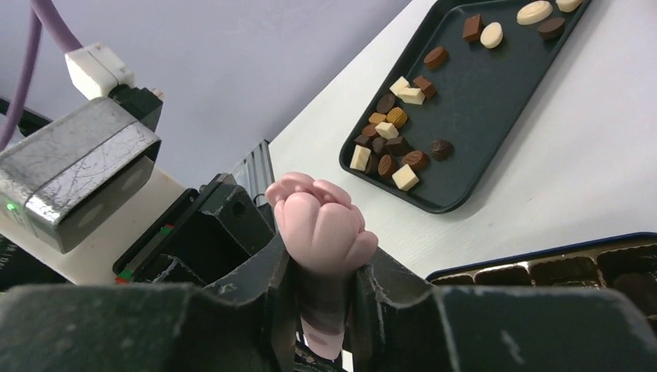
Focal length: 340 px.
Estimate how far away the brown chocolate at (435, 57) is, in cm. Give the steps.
Physical size ~ 3.4 cm
Edge pixels: (427, 66), (444, 49)
Apparent size = sqrt((444 - 427)**2 + (66 - 49)**2) = 24 px
Distance = focal length * physical size / apparent size = 340 * 3.4 / 24 = 48.2 cm
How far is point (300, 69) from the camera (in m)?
0.722
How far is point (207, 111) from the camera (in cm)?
73.4
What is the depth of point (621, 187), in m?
0.286
